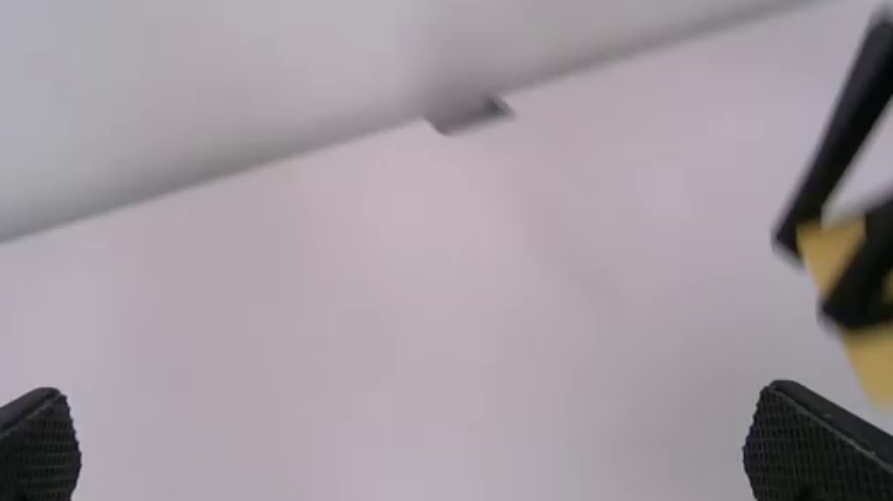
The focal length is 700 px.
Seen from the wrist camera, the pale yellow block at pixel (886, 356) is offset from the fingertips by 13.4 centimetres right.
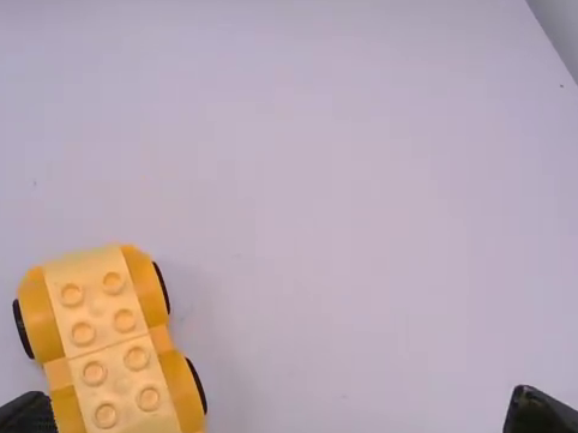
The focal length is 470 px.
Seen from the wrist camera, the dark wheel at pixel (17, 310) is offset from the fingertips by 10.5 centimetres left.
